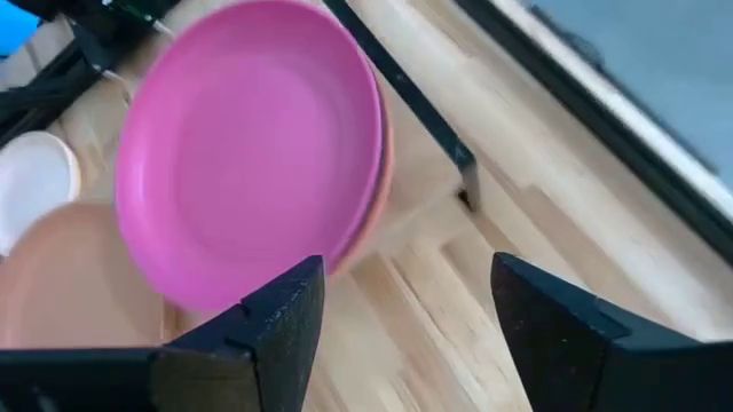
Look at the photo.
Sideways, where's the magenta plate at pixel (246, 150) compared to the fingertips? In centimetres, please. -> 9.6 cm to the left
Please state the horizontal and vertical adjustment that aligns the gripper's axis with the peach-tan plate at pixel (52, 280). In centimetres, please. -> 29.1 cm to the left; 11.8 cm down
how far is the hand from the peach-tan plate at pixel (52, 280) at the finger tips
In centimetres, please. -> 36.2 cm
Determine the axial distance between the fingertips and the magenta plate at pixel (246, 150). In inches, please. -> 5.9 in
